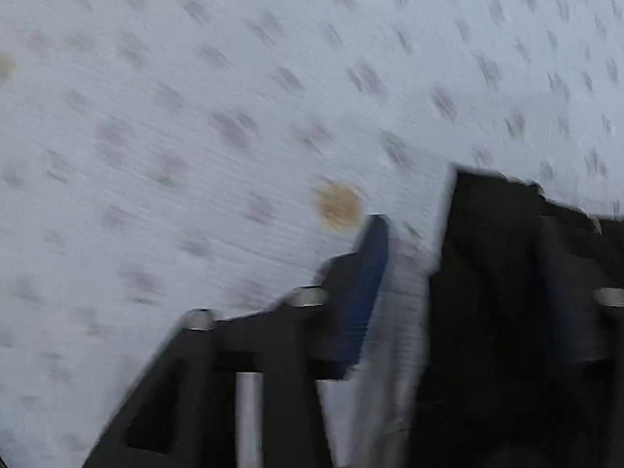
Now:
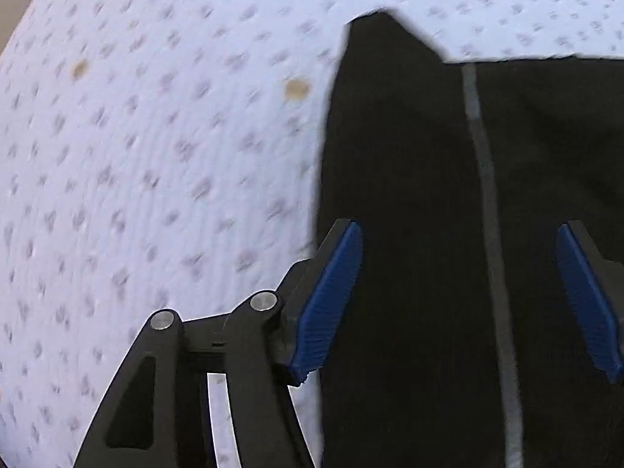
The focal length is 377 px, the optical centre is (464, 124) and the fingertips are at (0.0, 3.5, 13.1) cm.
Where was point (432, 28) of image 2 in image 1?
[555, 112]
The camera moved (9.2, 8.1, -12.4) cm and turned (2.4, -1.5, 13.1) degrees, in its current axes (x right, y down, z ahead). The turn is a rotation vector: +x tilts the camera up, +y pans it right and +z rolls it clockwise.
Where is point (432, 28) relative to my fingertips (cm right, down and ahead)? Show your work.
In image 1: (555, 112)
Lens distortion: small
Corrected for the turn = (555, 112) rotated by (-2.4, 1.5, -13.1) degrees = (562, 106)
Parallax in x = 562 − 432 = 130 px
Pixels from centre = 562 − 464 = 98 px
Depth = (focal length × move right − pixels from centre × move ahead) ÷ parallax = (377 × 9.2 − 98 × (-12.4)) ÷ 130 = (3468.4 − (-1215.2)) ÷ 130 = 4683.6 ÷ 130 = 36.0 cm
Right of the camera ≈ -3.1 cm
Down from the camera ≈ -9.4 cm
From the fingertips = (right, down, depth) − fingertips = (-3.1, -9.4, 36.0) − (0.0, 3.5, 13.1) = (-3.1, -12.9, 22.9) cm
If I closed now, would that point be between the fingertips? no
